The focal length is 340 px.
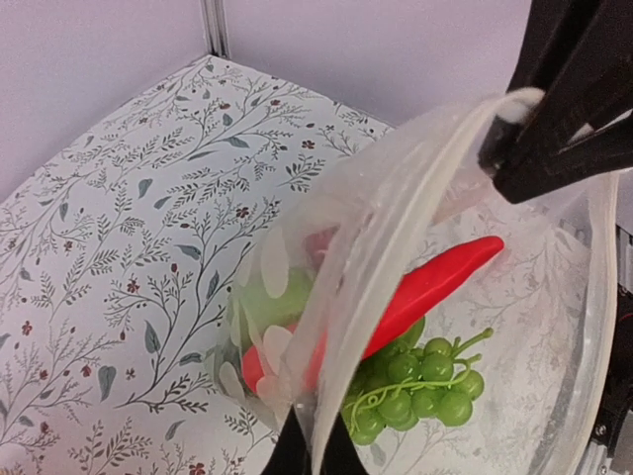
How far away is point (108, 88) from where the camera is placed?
44.4 centimetres

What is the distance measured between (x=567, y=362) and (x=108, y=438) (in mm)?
442

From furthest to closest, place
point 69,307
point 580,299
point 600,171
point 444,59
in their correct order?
point 444,59 → point 580,299 → point 69,307 → point 600,171

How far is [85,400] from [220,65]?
53.6 centimetres

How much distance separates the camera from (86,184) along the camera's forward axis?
0.371m

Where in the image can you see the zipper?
(391, 213)

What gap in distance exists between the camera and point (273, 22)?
19.37 inches

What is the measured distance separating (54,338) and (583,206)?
67.2cm

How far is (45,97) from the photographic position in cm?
35.6

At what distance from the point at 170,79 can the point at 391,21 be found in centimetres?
37.1

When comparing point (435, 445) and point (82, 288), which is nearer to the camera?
point (435, 445)

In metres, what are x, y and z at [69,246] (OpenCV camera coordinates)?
(-0.281, 0.016, 0.319)

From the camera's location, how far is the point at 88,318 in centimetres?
27.6

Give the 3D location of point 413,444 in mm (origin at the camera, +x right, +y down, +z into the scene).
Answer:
(81, 172, 229)

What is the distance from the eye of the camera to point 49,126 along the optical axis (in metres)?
0.386

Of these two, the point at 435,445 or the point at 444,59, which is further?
the point at 444,59

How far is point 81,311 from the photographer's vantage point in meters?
0.279

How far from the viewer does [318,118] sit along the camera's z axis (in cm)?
44.4
